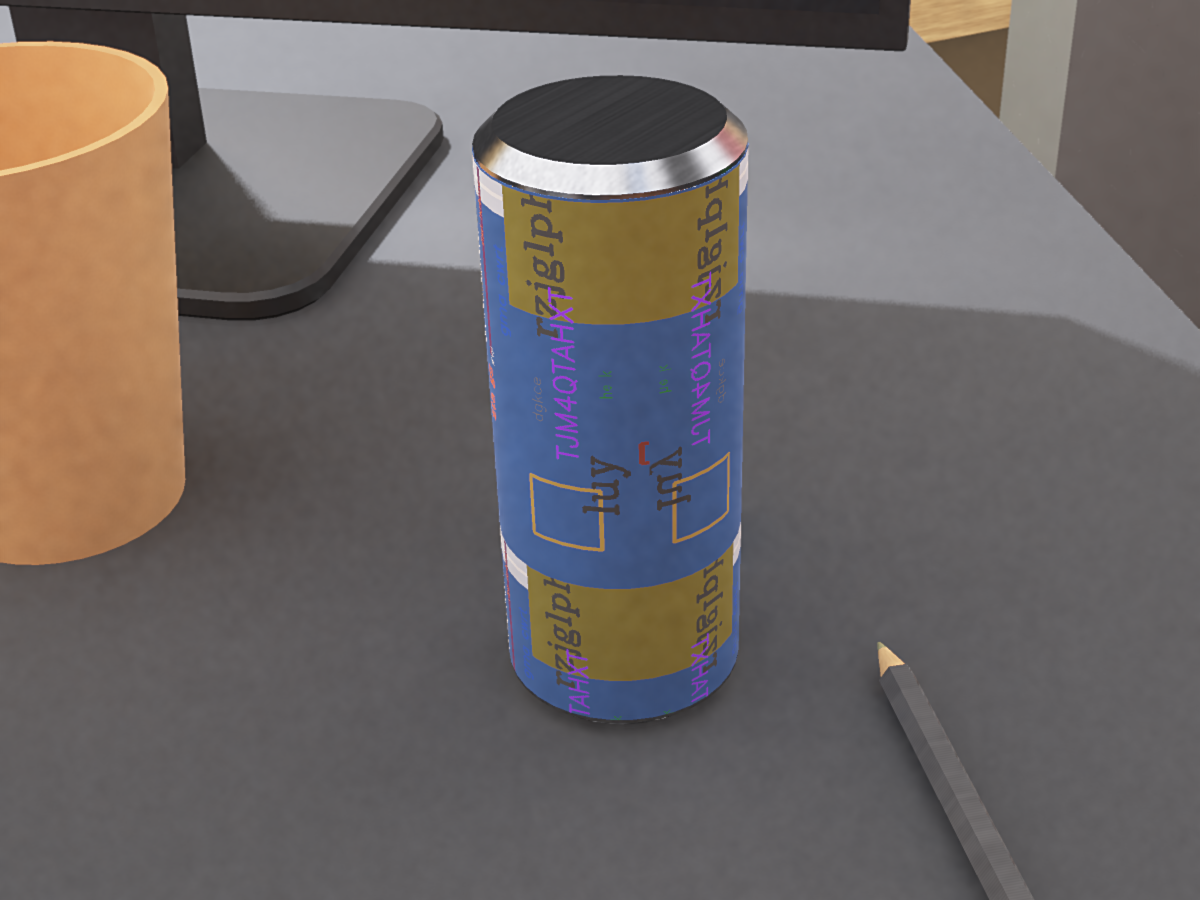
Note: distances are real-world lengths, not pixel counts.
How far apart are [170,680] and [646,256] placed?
164mm

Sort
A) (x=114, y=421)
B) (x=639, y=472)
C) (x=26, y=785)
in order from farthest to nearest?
1. (x=114, y=421)
2. (x=26, y=785)
3. (x=639, y=472)

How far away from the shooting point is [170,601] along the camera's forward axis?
16.62 inches

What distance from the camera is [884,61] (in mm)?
722

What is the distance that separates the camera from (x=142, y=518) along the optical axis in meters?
0.444

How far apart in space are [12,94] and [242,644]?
0.520 ft

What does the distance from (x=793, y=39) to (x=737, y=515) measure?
0.223 metres

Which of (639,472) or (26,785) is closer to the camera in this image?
(639,472)

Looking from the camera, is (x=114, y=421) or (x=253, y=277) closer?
(x=114, y=421)

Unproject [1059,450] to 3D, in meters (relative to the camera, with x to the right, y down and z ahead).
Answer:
(0.126, 0.000, 0.467)

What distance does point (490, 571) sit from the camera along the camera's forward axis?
0.429 metres

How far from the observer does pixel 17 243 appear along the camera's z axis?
14.92 inches

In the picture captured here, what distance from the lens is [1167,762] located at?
365mm

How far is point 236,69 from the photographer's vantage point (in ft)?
2.416

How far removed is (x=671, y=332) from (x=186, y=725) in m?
0.149

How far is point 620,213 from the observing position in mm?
308

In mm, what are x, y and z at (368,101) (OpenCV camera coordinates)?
(-91, -138, 673)
